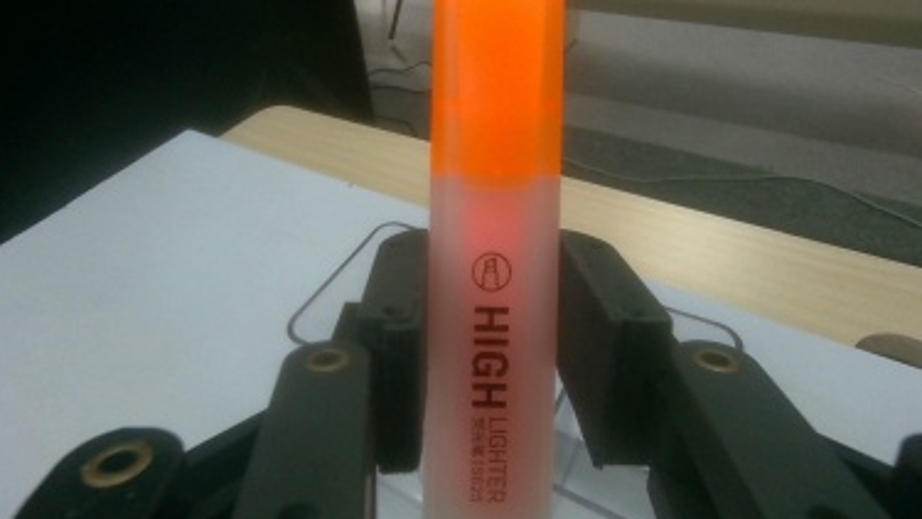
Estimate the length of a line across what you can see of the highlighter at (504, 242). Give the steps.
Actual span ≈ 2.0 cm
Endpoints: (430, 241), (556, 244)
Span in pixels = √((556 − 430)² + (244 − 241)²) = 126 px
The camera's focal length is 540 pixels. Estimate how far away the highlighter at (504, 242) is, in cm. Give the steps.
Distance from the camera = focal length × actual span / span in pixels = 540 × 2.0 / 126 = 8.6 cm
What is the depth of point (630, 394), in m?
0.070
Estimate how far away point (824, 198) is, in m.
1.347
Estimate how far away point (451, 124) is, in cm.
8.2
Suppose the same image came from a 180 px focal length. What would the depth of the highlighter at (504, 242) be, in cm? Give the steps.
Distance from the camera = focal length × actual span / span in pixels = 180 × 2.0 / 126 = 2.9 cm
